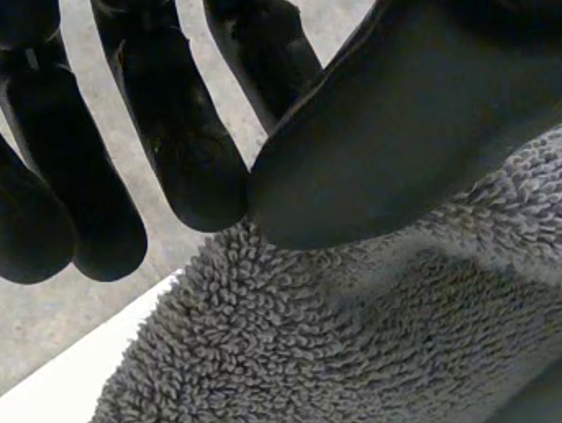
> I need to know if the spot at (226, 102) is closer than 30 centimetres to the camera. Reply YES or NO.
NO
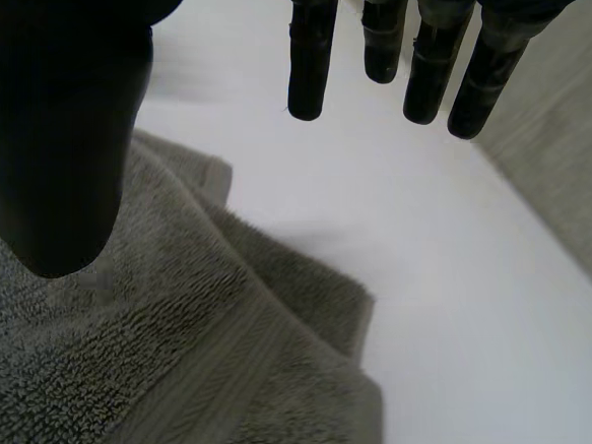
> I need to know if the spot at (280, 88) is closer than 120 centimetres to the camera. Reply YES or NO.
YES
